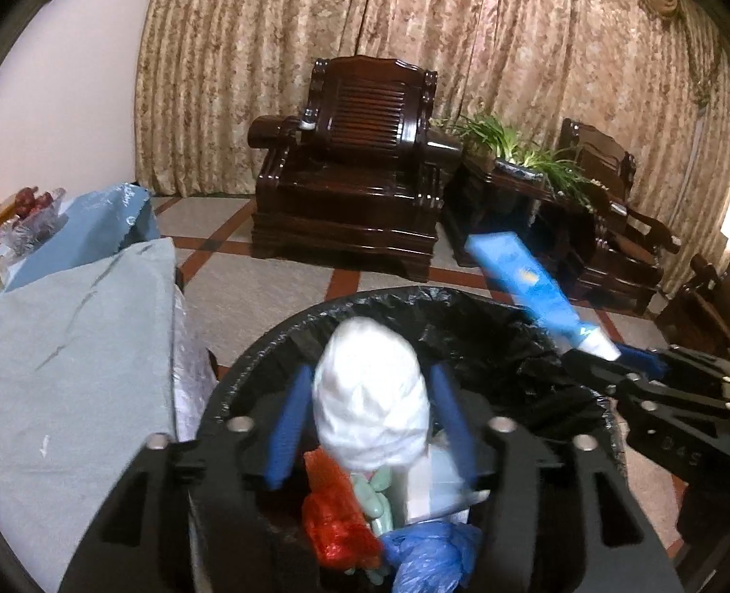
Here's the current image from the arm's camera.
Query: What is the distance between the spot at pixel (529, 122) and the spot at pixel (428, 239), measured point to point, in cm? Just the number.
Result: 120.2
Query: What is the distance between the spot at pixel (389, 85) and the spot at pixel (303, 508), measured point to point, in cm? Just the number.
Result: 178.0
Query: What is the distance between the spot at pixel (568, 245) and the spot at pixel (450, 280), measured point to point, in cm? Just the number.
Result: 74.8
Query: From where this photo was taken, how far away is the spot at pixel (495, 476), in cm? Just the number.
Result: 6.1
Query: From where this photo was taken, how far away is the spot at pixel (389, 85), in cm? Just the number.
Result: 133.7
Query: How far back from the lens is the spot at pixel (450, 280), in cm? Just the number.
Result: 131.5
